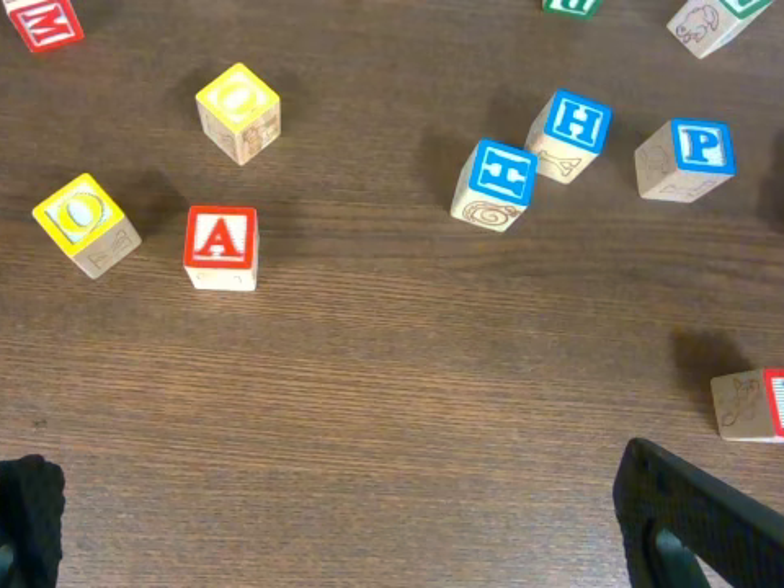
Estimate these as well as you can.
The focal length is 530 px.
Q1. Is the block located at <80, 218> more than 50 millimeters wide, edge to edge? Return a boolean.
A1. False

